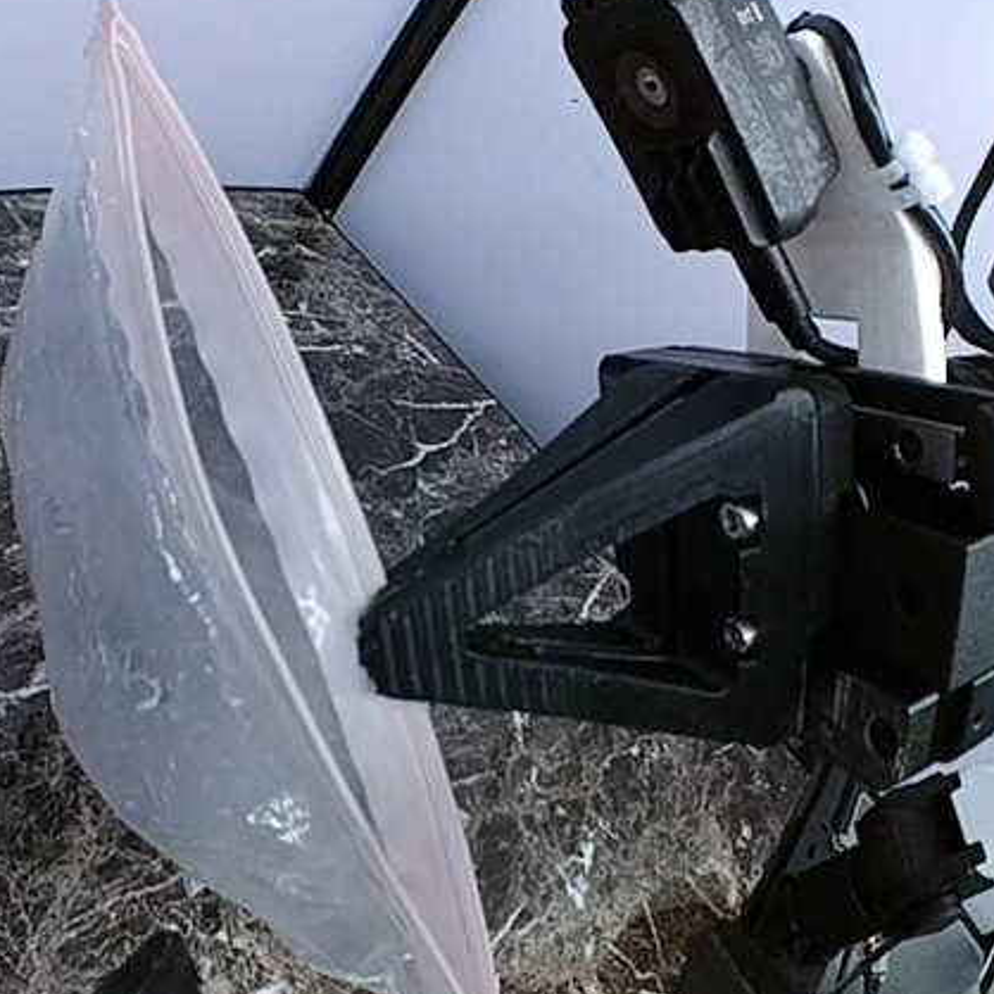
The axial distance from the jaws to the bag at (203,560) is two inches.
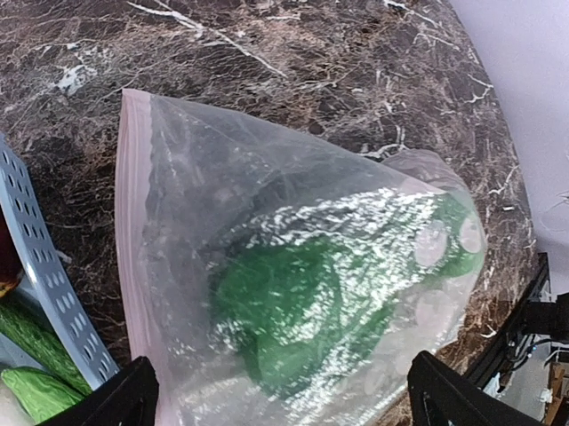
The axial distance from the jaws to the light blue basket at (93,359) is one inch.
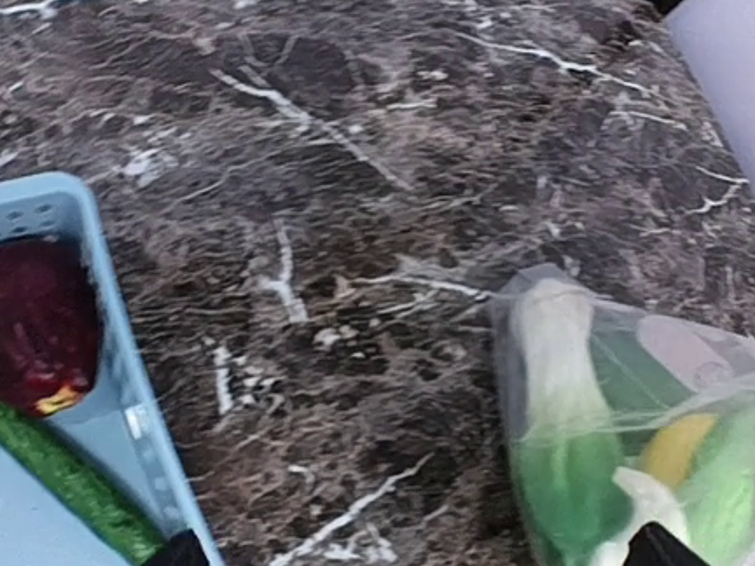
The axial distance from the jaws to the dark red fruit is five inches.
